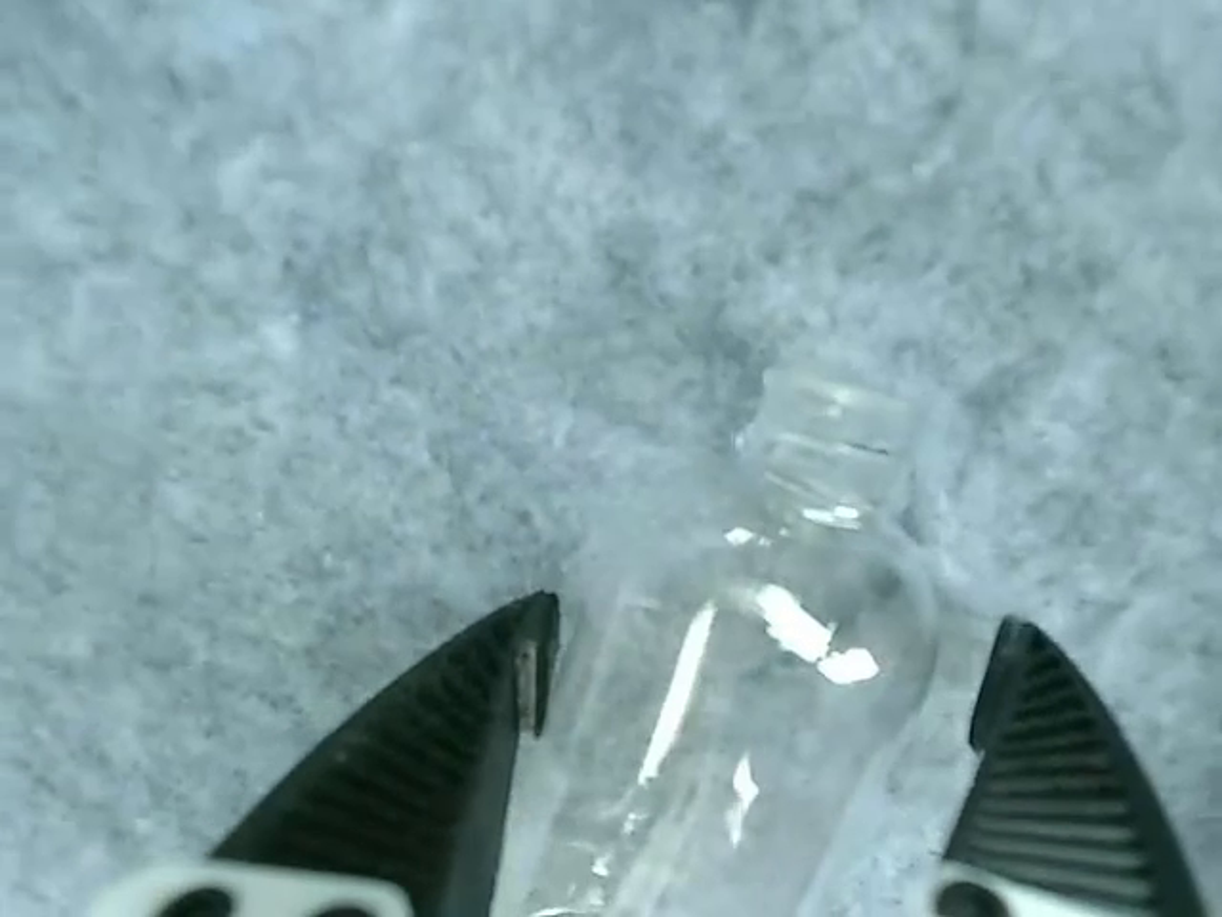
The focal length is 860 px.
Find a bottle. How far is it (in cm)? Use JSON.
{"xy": [749, 660], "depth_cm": 12.6}
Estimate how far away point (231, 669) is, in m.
0.131
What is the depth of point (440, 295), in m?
0.108
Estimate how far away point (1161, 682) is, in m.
0.128
